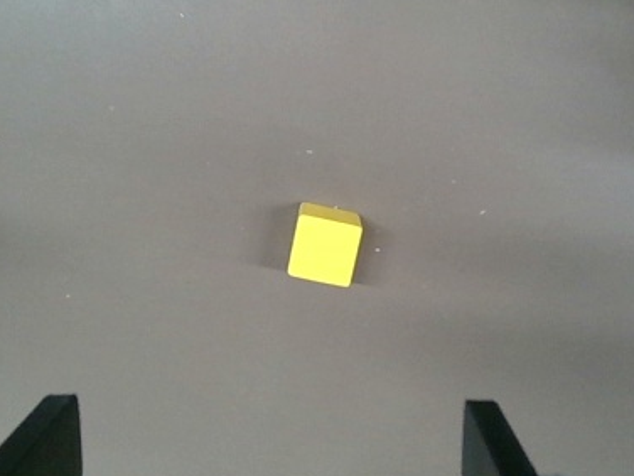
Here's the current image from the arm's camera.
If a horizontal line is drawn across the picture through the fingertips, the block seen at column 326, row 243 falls above it.
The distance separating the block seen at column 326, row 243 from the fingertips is 13 inches.
